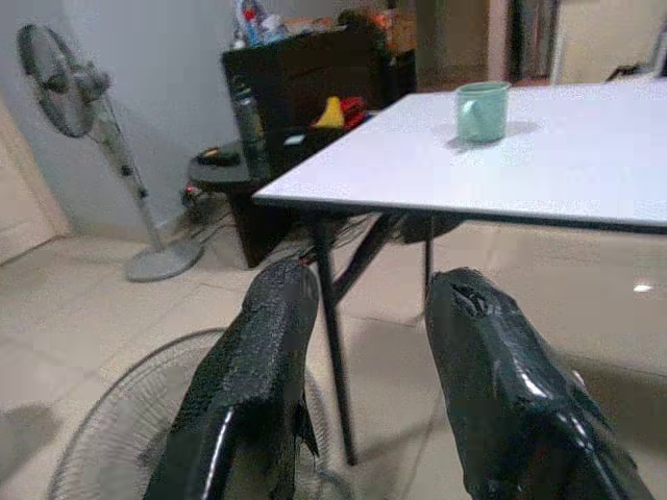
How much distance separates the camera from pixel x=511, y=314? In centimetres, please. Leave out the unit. 7.2
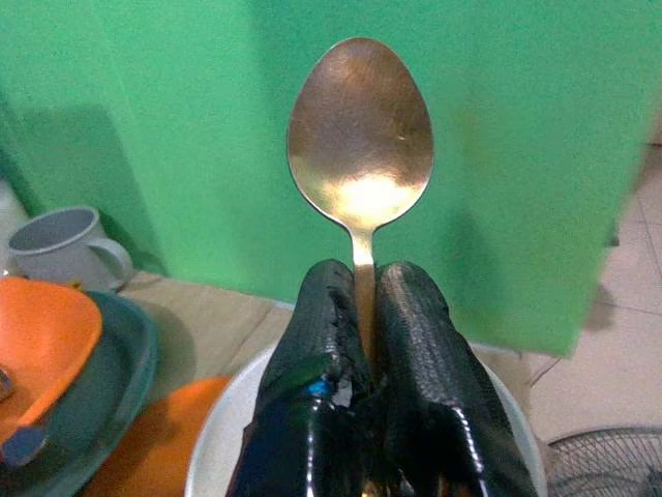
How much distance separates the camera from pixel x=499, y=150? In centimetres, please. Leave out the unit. 23.4
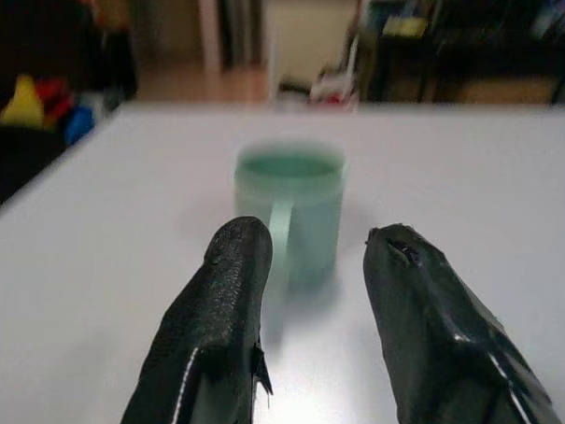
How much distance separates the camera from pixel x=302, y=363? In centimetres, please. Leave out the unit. 22.7
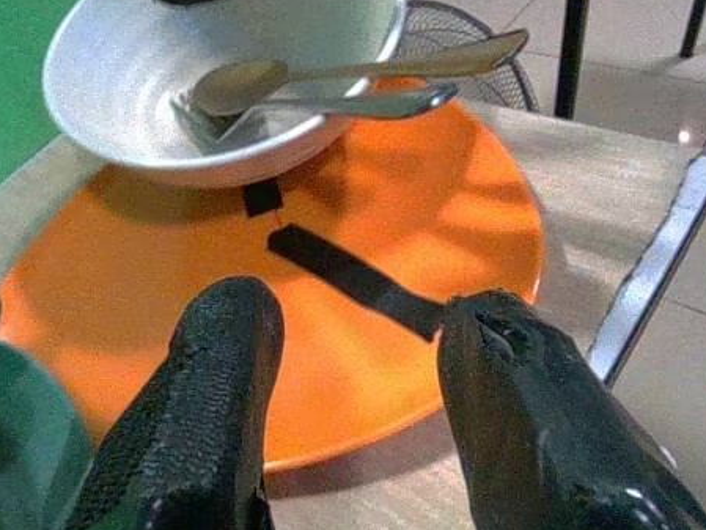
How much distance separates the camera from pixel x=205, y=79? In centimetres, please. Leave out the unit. 30.9
